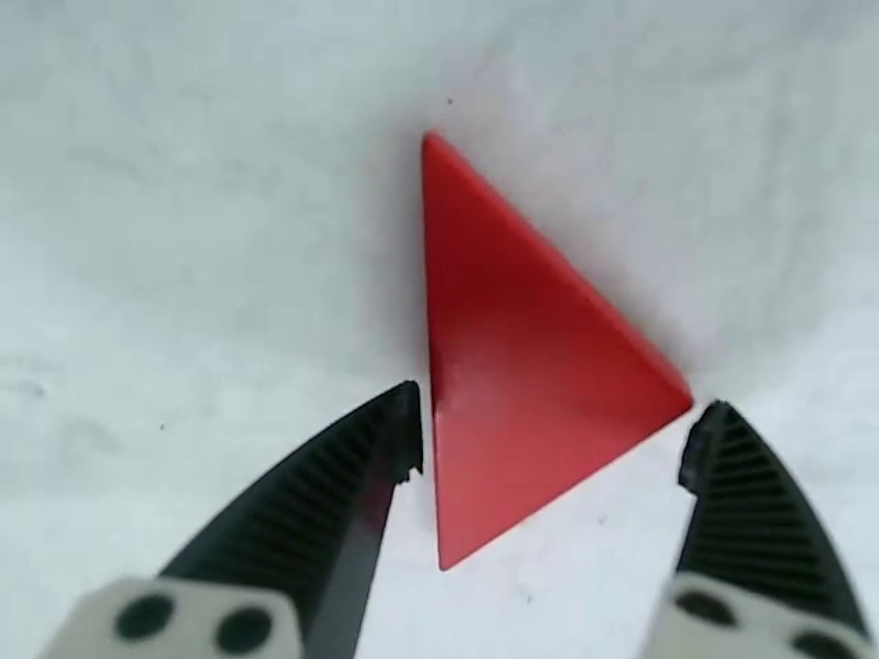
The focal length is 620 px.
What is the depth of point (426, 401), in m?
0.130
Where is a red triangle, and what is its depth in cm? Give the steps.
Pixel: (551, 387)
Edges: (431, 351), (646, 341)
Span in pixels = sqrt((646 - 431)^2 + (351 - 341)^2) = 215 px
Physical span ≈ 4.1 cm
Distance = focal length * physical span / span in pixels = 620 * 4.1 / 215 = 11.8 cm
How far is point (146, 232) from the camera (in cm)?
11.9
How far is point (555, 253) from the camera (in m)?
0.113
